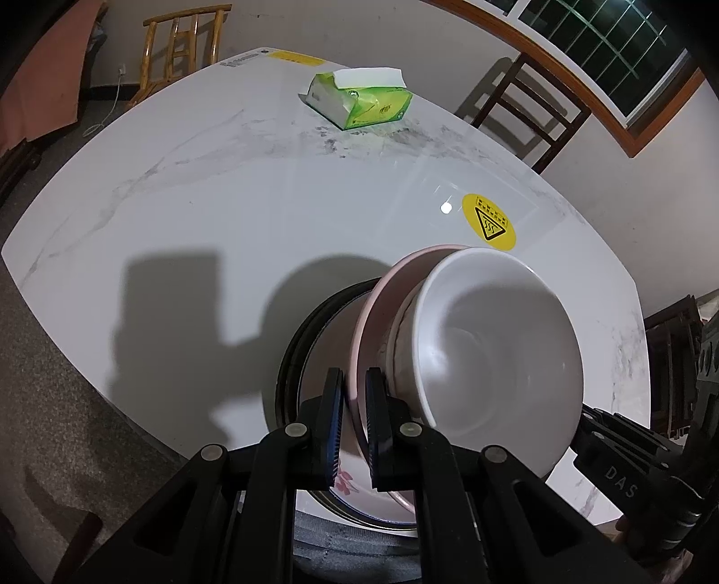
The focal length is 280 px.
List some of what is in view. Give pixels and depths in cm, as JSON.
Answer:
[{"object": "marble bench", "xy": [225, 224], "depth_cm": 22.2}, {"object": "white bowl", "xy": [494, 359], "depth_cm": 16.2}, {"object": "pink plate", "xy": [382, 305], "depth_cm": 13.3}]

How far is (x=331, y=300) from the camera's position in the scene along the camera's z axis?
0.20m

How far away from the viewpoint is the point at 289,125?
0.30 meters

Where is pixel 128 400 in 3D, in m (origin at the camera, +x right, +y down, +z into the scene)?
(-0.171, 0.070, 0.144)

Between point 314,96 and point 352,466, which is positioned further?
point 314,96

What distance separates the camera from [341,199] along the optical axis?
0.892 feet

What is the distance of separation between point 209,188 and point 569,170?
4.527 ft

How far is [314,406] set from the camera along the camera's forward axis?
0.09 meters

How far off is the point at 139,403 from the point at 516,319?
267mm

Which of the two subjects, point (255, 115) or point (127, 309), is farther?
point (255, 115)

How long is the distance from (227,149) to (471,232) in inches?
12.27

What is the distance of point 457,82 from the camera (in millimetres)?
769

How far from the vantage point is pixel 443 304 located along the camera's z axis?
0.491 ft

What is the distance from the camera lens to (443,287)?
0.14m

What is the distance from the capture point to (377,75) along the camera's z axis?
295 millimetres

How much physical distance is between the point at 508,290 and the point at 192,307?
0.726ft

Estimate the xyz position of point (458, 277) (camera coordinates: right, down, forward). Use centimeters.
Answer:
(5.2, -1.4, 13.7)

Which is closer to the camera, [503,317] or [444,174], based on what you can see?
[503,317]
